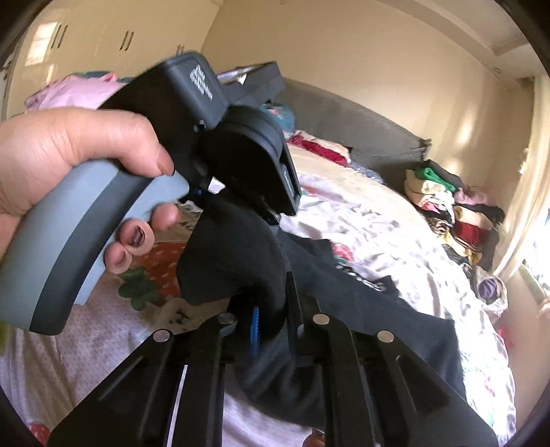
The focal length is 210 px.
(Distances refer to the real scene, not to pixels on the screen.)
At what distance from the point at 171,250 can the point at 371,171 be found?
1817 millimetres

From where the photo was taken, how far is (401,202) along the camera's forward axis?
1.218 metres

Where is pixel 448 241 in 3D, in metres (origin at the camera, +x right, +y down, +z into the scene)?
(1.282, 0.119, 1.145)

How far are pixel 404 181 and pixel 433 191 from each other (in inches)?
18.19

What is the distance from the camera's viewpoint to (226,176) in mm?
120

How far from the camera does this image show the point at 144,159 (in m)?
0.081

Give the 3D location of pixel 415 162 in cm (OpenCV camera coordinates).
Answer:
(130.6, -58.2, 156.5)

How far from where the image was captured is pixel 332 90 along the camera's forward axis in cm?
176.9

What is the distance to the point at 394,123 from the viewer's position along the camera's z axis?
164.4 cm

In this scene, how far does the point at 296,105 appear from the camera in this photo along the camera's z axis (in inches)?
69.41

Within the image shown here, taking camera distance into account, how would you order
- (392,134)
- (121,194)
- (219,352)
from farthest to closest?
(392,134), (121,194), (219,352)

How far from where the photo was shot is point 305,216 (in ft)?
1.470

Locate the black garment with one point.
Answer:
(234, 255)

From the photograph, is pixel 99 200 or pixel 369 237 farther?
pixel 369 237

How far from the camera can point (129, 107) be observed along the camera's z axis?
0.223 ft

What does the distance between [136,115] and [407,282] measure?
18.24 inches

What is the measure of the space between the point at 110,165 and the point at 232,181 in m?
0.072

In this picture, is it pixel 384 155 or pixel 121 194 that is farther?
pixel 384 155
